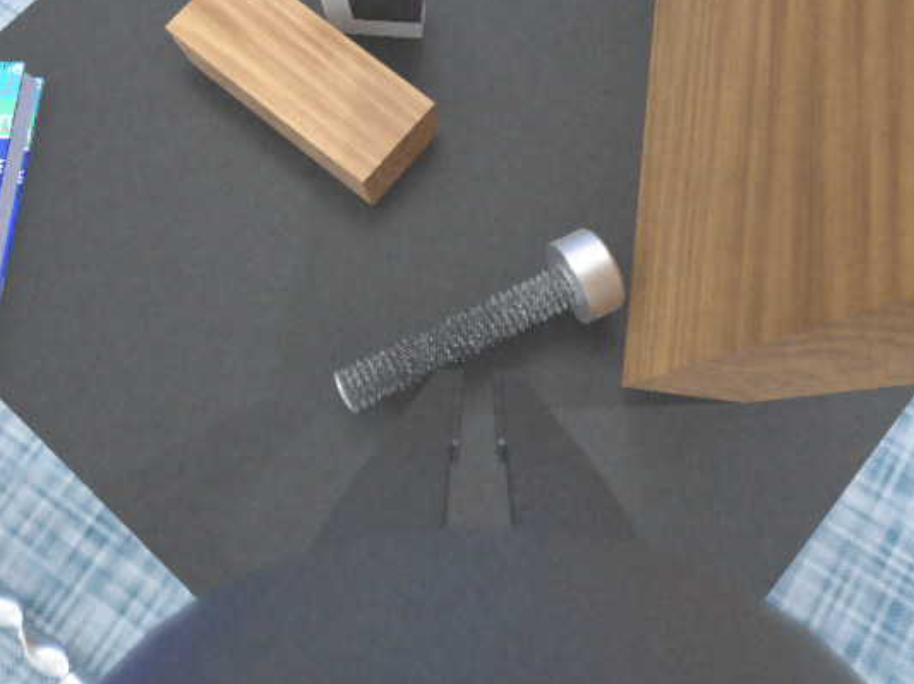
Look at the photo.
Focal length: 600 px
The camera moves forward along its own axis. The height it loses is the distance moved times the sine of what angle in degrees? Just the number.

81

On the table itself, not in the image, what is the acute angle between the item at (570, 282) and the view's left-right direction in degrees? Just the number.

26

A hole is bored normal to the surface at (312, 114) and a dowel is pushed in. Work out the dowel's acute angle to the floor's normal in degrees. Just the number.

0

